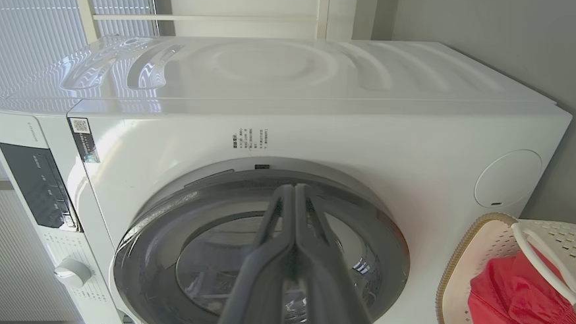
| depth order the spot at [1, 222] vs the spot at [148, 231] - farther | spot at [1, 222] |
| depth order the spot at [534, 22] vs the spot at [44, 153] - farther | spot at [534, 22] |
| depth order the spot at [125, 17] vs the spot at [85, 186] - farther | spot at [125, 17] |
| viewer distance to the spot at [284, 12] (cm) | 101.0 |
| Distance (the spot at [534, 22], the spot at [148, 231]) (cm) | 62.4 |
